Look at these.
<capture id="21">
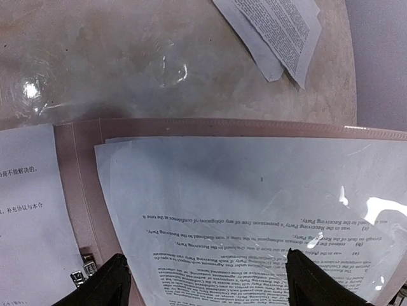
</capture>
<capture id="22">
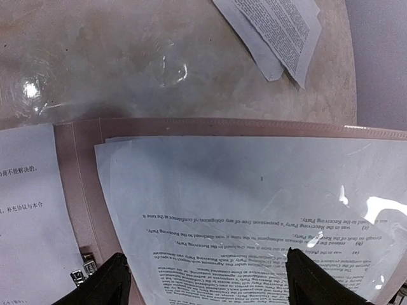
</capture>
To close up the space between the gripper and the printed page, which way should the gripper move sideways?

Right

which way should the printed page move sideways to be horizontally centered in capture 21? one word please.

Left

